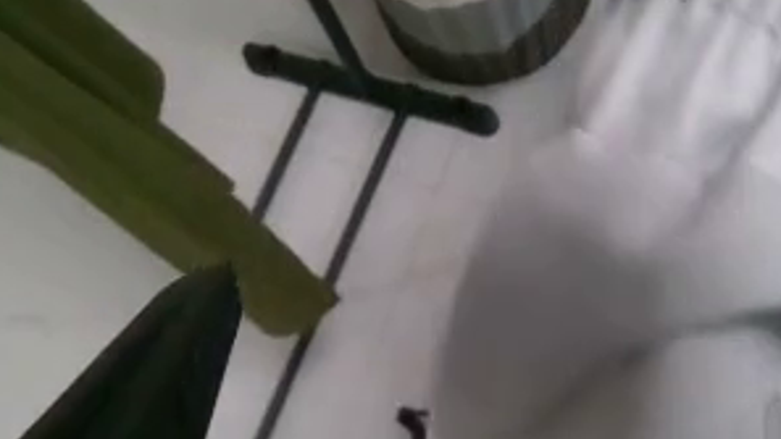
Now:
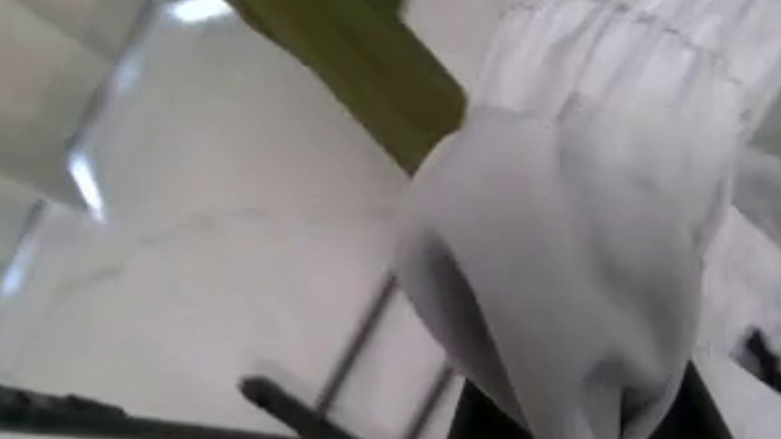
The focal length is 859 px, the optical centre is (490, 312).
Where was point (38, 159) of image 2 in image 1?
out of view
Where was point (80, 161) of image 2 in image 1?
out of view
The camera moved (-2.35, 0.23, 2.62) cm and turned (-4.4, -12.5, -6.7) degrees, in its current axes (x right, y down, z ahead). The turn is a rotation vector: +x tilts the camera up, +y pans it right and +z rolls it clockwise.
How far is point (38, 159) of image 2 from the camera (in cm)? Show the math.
Same point in image 1: out of view, so can't triangulate
Depth by eye ≈ 139.5 cm
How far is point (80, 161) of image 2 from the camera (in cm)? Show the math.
Same point in image 1: out of view, so can't triangulate
Depth by eye ≈ 147.5 cm
